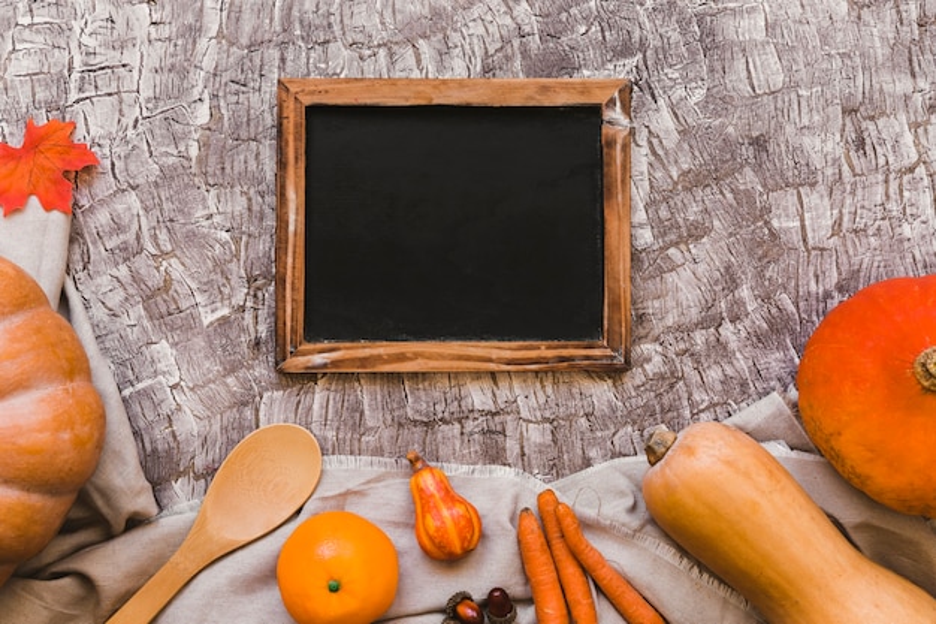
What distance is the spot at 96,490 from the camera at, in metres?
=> 0.666
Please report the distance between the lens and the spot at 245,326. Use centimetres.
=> 68.8
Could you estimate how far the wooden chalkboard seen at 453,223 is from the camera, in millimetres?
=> 675
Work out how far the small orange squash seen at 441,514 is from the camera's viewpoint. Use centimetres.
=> 65.2
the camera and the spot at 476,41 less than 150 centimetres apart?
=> Yes.
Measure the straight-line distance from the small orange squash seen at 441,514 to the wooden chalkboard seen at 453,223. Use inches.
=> 6.6
